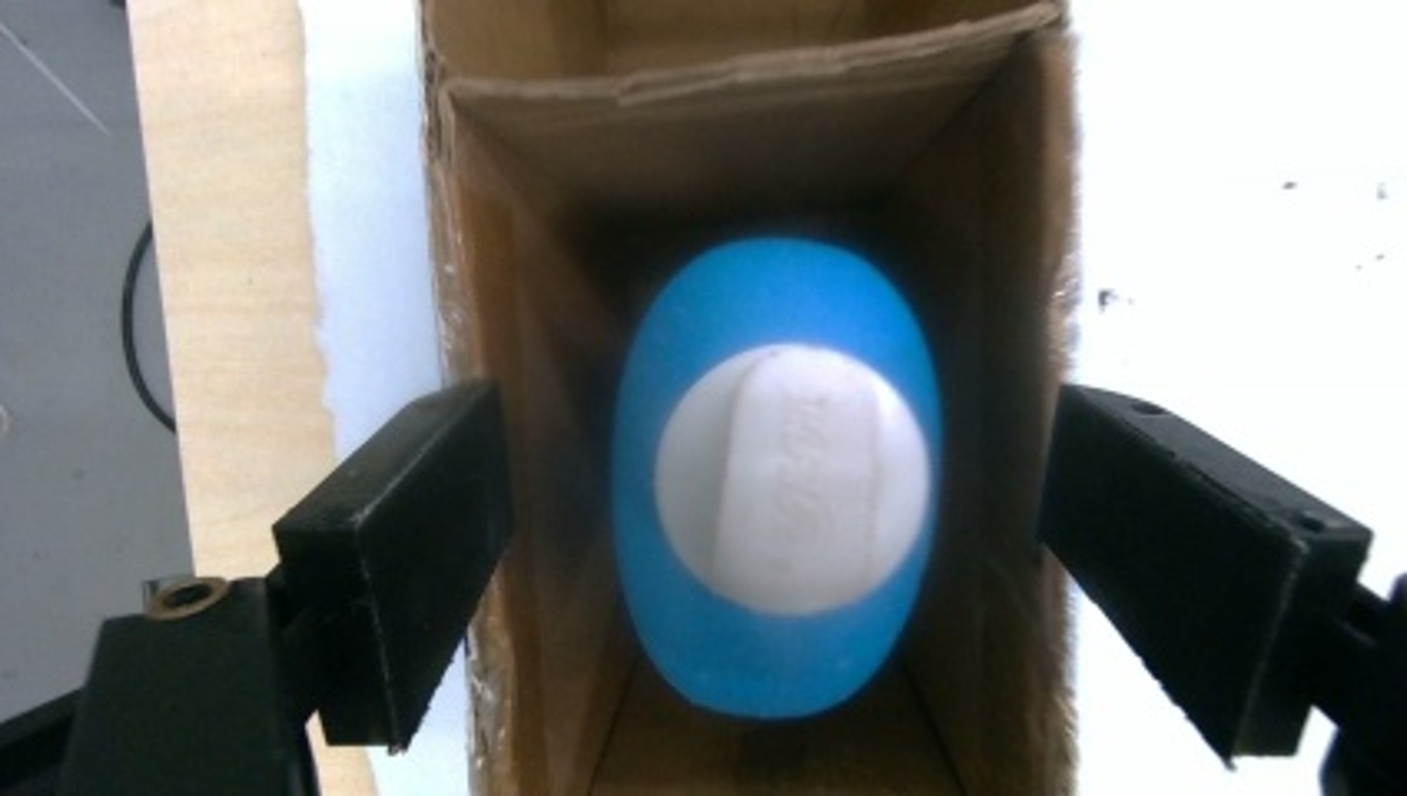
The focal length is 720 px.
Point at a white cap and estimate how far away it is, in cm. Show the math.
Position in the image: (781, 482)
Opposite edges: (696, 384), (889, 577)
Size in pixels = sqrt((889 - 696)^2 + (577 - 384)^2) = 273 px
Real size: about 3.3 cm
Distance = focal length * real size / size in pixels = 720 * 3.3 / 273 = 8.7 cm
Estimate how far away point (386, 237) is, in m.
0.287
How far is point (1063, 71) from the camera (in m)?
0.108
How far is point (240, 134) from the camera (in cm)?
30.1
